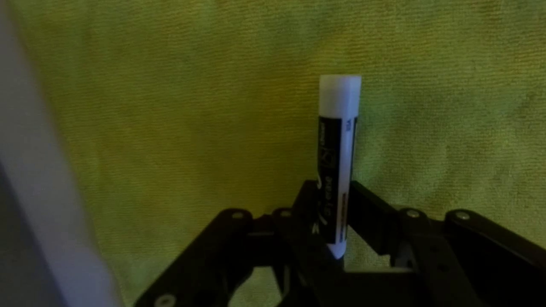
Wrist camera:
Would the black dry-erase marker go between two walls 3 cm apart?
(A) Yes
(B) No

(A) Yes

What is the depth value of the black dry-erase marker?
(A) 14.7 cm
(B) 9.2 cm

(A) 14.7 cm

